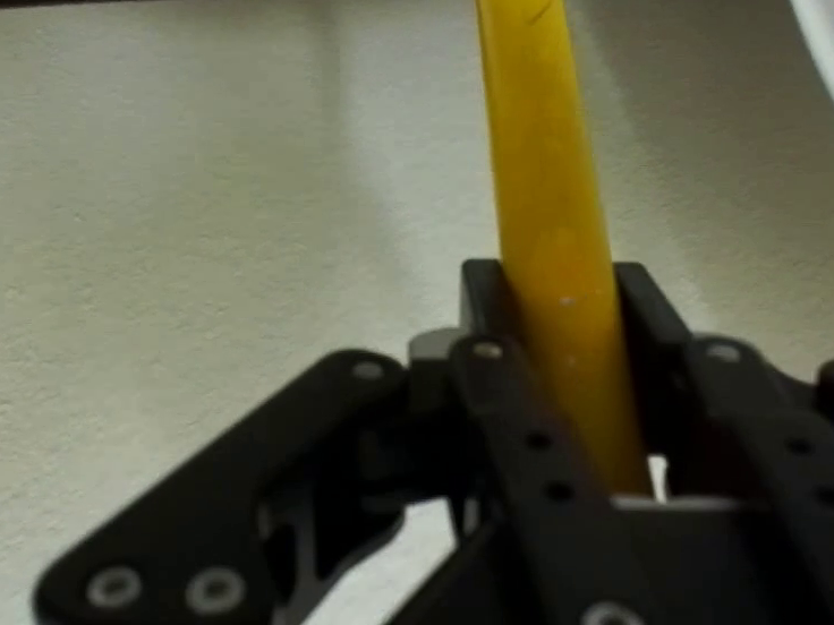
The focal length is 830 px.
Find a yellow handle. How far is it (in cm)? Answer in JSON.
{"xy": [545, 185], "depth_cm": 15.8}
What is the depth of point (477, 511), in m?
0.106
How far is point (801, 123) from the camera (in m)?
0.726
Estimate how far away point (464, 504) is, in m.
0.118
